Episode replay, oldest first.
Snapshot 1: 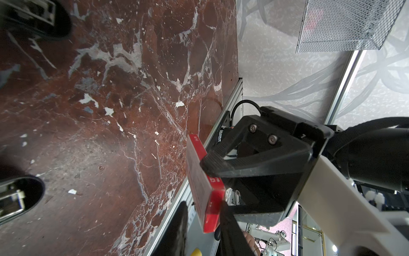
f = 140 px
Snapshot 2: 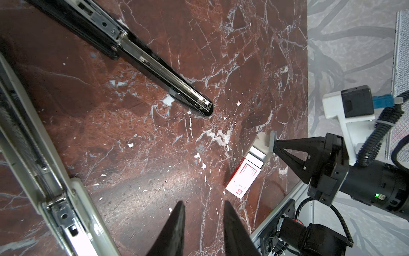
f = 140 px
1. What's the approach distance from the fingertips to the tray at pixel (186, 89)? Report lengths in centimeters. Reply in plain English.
13.9 cm more.
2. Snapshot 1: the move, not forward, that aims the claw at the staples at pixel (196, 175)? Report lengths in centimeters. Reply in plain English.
0.4 cm to the left and 0.8 cm up, roughly.
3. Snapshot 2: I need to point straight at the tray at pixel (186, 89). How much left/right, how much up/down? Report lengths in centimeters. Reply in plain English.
You'd go 2.2 cm to the left and 4.3 cm up.
